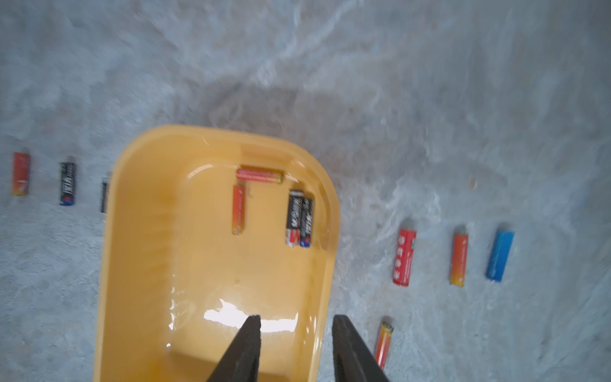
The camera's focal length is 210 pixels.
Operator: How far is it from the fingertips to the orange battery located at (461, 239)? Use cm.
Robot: 17.2 centimeters
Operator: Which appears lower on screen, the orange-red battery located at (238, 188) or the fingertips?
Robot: The fingertips
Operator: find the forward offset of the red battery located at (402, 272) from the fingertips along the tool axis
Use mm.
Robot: 83 millimeters
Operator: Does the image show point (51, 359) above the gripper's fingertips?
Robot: No
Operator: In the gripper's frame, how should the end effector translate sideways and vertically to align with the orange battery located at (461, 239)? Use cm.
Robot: Right 14.4 centimeters, then down 2.3 centimeters
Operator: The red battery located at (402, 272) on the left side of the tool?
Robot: No
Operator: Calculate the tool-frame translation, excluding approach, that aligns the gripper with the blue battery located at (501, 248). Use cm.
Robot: Right 17.7 centimeters, then down 2.8 centimeters
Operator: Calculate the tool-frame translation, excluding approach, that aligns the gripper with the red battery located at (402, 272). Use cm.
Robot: Right 9.3 centimeters, then down 4.9 centimeters
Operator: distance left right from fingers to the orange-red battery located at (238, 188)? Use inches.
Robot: Left 2.2 inches
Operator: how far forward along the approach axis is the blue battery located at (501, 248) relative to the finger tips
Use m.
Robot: 0.088 meters
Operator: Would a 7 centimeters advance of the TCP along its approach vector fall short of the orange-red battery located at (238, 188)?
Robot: Yes
